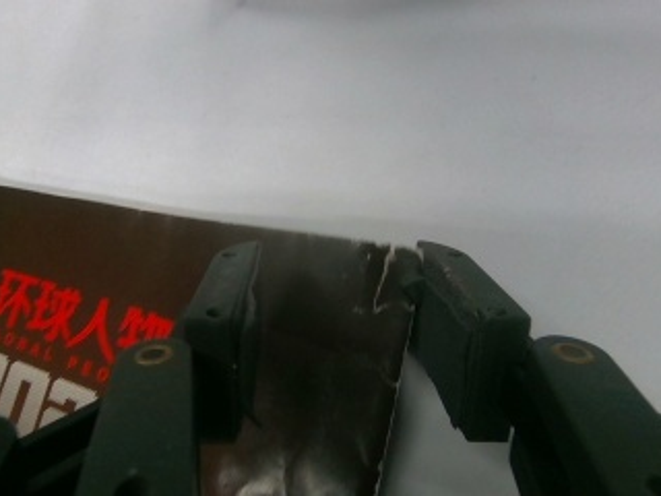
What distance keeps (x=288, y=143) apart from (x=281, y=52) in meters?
0.03

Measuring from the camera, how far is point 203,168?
142 millimetres

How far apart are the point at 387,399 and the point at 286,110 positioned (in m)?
0.09

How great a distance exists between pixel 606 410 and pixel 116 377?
0.07 m

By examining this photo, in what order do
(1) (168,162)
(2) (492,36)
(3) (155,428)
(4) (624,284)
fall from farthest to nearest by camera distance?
(1) (168,162) > (2) (492,36) > (4) (624,284) > (3) (155,428)

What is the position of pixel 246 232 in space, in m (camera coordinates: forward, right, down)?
(0.118, -0.022, -0.004)

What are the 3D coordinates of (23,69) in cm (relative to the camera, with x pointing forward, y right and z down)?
(18.2, -13.2, -7.7)

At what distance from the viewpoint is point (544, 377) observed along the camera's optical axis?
0.07 meters

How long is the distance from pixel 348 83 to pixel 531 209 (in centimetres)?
6.3

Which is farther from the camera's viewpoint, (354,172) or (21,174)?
(21,174)

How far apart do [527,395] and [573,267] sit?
0.05 metres

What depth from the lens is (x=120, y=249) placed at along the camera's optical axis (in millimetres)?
130

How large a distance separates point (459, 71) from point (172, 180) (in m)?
0.09

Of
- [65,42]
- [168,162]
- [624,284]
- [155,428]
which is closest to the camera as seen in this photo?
[155,428]

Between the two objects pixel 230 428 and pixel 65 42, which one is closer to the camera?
pixel 230 428

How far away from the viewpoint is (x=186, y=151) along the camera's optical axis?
14.6cm

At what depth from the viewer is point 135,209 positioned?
140mm

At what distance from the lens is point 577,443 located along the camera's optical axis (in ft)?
0.18

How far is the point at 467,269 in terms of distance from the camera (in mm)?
85

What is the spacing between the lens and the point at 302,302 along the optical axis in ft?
0.32

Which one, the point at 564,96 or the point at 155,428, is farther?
the point at 564,96

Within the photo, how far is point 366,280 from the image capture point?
9.6 centimetres

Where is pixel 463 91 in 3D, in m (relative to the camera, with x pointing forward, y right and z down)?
(0.125, 0.036, -0.042)
